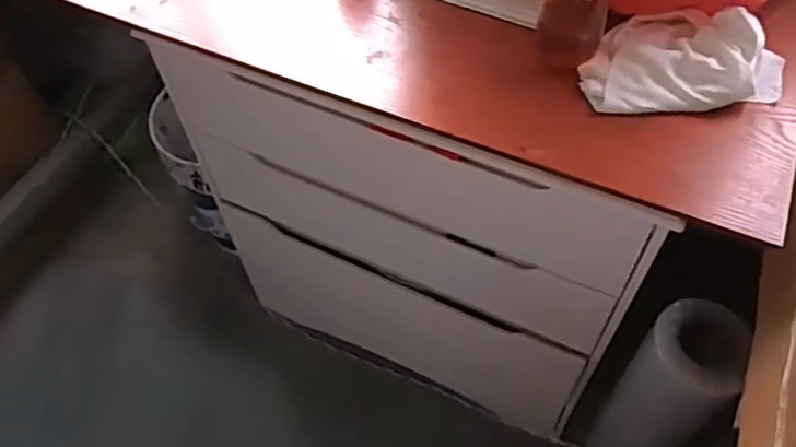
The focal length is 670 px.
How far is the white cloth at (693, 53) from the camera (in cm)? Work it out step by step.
Edge pixels: (578, 75), (784, 59)
True span ≈ 23.1 cm
Apparent span = √((784 - 578)² + (75 - 59)²) = 207 px
Distance from the camera = focal length × true span / apparent span = 670 × 23.1 / 207 = 74.8 cm
